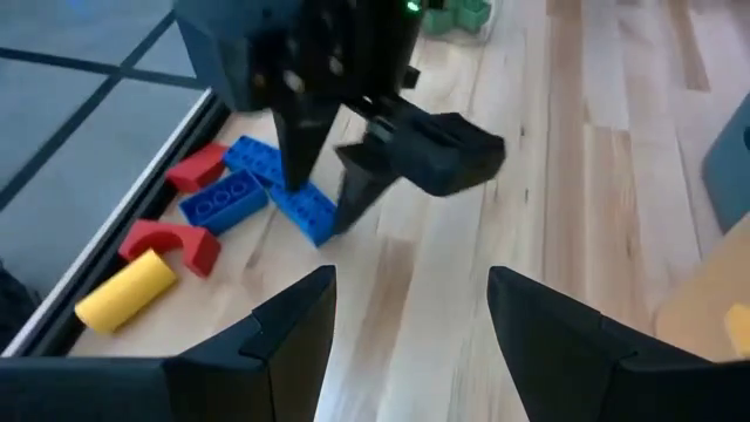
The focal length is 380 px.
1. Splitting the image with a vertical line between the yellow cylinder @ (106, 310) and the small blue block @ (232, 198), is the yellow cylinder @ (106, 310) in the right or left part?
left
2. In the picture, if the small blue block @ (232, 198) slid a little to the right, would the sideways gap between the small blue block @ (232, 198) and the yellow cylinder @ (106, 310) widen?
yes
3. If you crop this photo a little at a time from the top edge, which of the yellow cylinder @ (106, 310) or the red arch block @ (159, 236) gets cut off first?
the red arch block
